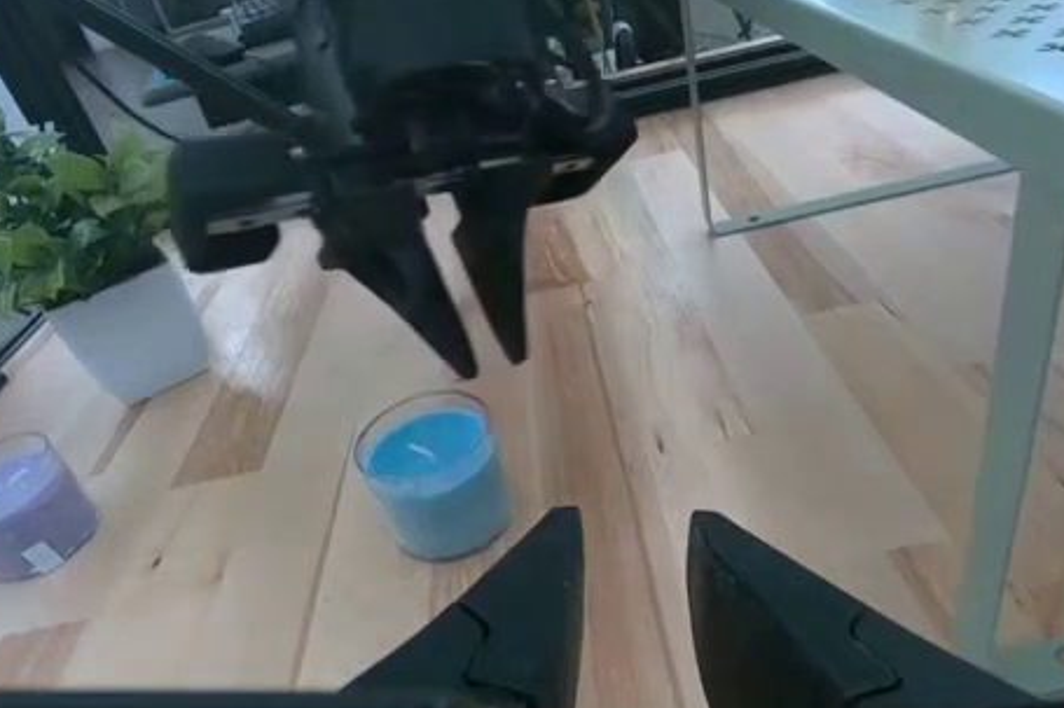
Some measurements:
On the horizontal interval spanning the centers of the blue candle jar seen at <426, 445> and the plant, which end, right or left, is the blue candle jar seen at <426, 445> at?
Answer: Right.
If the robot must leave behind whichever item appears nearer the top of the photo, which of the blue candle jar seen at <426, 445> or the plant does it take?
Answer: The blue candle jar.
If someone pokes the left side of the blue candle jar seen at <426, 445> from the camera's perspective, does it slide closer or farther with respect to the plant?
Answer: Farther.
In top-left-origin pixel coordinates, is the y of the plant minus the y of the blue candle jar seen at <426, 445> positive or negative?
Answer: Negative.
